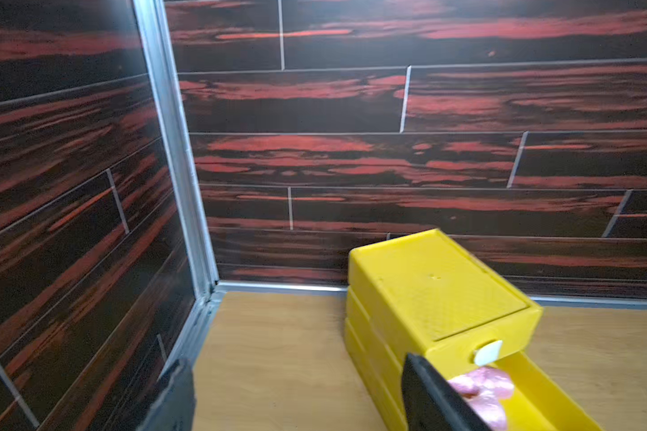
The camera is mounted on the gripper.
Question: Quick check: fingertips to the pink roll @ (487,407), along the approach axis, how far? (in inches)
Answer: 7 inches

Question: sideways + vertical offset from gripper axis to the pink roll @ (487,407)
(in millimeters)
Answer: Right by 253 millimeters, down by 314 millimeters

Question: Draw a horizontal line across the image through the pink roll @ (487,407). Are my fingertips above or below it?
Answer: Above

